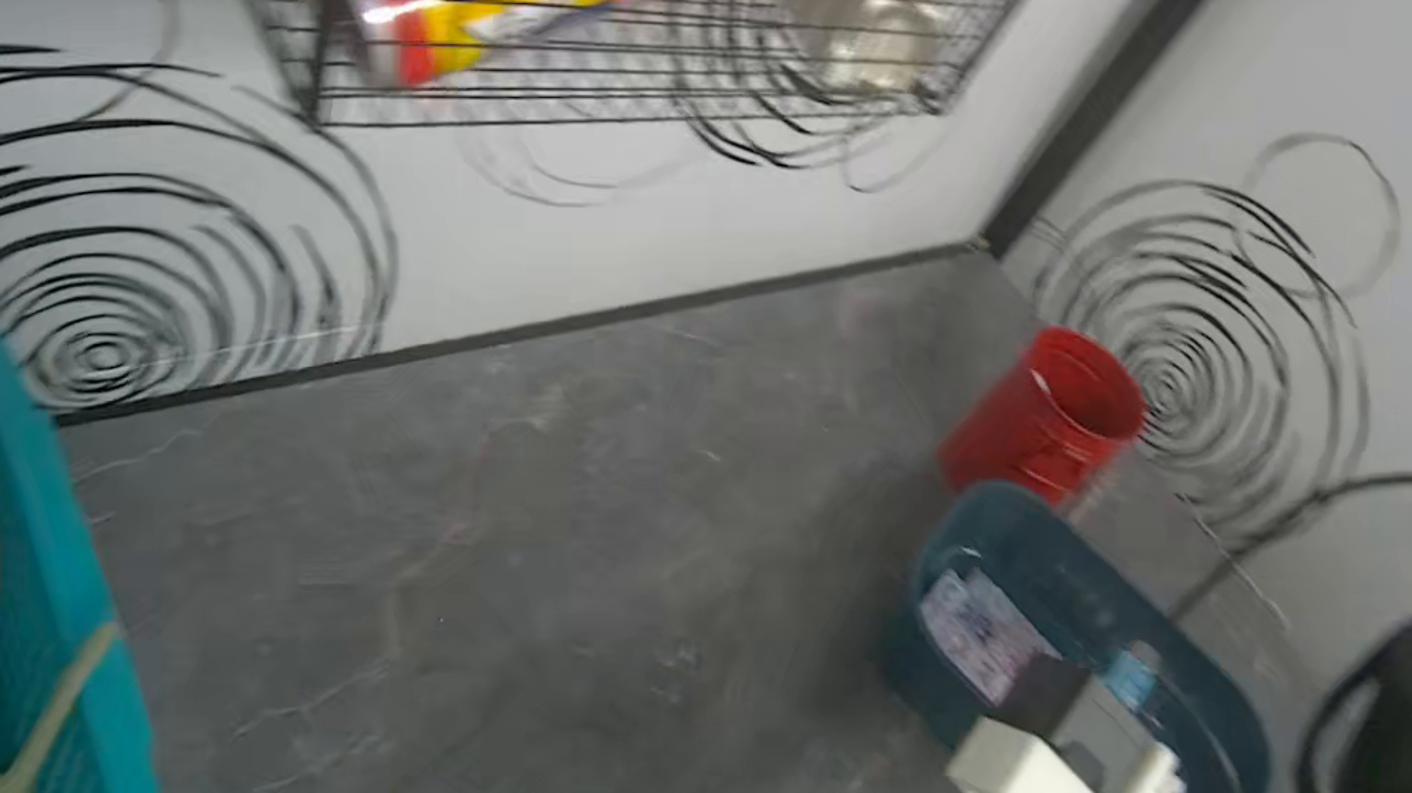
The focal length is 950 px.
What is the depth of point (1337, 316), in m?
0.754
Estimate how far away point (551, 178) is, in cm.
59.0
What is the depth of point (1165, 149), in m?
0.840
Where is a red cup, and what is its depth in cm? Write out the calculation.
Location: (1052, 422)
Opposite edges: (994, 386), (1091, 473)
Size in pixels = √((1091 − 994)² + (473 − 386)²) = 130 px
Real size ≈ 8.4 cm
Depth = focal length × real size ÷ size in pixels = 950 × 8.4 ÷ 130 = 61.4 cm
